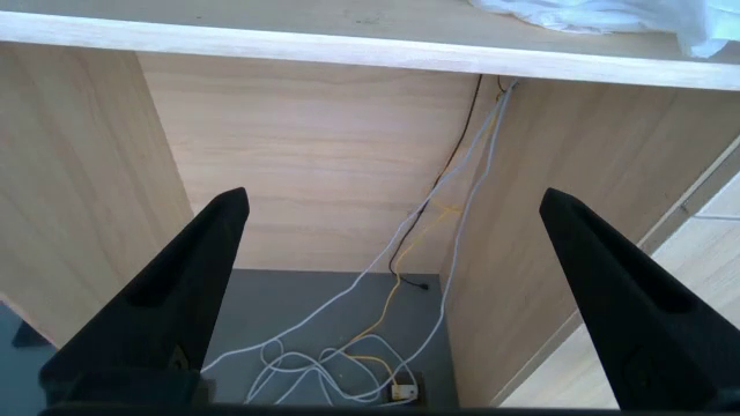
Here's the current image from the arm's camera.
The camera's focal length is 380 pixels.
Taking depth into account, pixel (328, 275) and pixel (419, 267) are 11 in apart.
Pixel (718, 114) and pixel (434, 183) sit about 25 in from each other.
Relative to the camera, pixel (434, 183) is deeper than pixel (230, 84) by 8 in.
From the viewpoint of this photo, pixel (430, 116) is 33 in away.
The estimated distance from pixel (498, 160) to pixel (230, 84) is 23 in.
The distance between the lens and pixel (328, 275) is 48 in.
